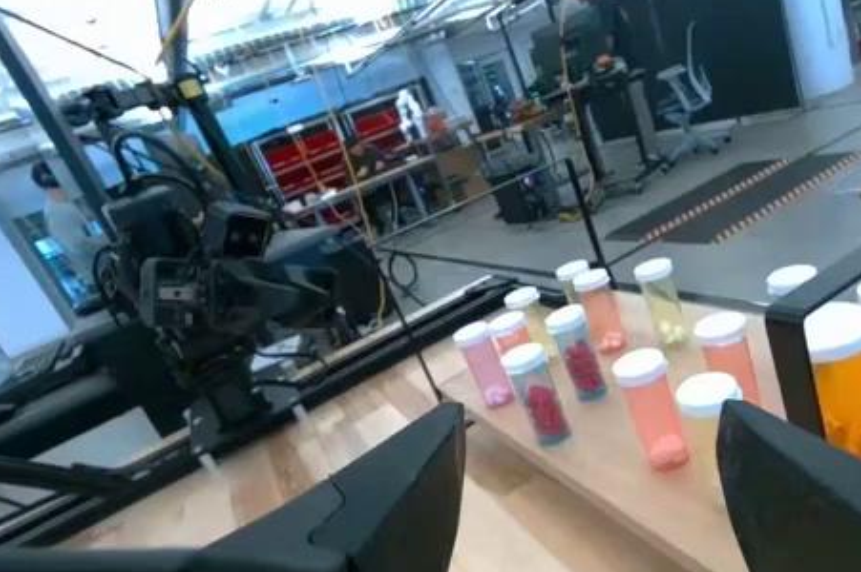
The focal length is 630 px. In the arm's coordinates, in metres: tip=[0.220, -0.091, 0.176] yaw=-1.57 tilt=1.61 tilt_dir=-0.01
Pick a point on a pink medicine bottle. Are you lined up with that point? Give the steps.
Pink medicine bottle: at (640, 368)
Going straight down, the gripper lands: below the image
Gap right in the image ≈ 0.019 m
Gap up in the image ≈ 0.178 m
Image right, in the arm's axes = (cos(yaw), sin(yaw)) = (cos(-1.57), sin(-1.57)) = (0.001, -1.000)
Image up, in the arm's axes = (-sin(yaw), cos(yaw)) = (1.000, 0.001)
Move = gap right × image right + gap up × image up = 0.019 × (0.001, -1.000) + 0.178 × (1.000, 0.001) = (0.178, -0.019) m
Goal = tip + move = (0.220, -0.091) + (0.178, -0.019) = (0.398, -0.110) m
Length of the move = √(0.178² + (-0.019)²) = 0.179 m
Lined up (within 0.02 m)? 0.179 ≥ 0.02, so no
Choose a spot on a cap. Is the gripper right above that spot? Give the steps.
Cap: at (709, 388)
Going straight down, the gripper lands: below the image
Gap right in the image ≈ 0.041 m
Gap up in the image ≈ 0.131 m
Image right, in the arm's axes = (cos(yaw), sin(yaw)) = (cos(-1.57), sin(-1.57)) = (0.001, -1.000)
Image up, in the arm's axes = (-sin(yaw), cos(yaw)) = (1.000, 0.001)
Move = gap right × image right + gap up × image up = 0.041 × (0.001, -1.000) + 0.131 × (1.000, 0.001) = (0.131, -0.041) m
Goal = tip + move = (0.220, -0.091) + (0.131, -0.041) = (0.351, -0.132) m
Length of the move = √(0.131² + (-0.041)²) = 0.137 m
Lined up (within 0.02 m)? 0.137 ≥ 0.02, so no
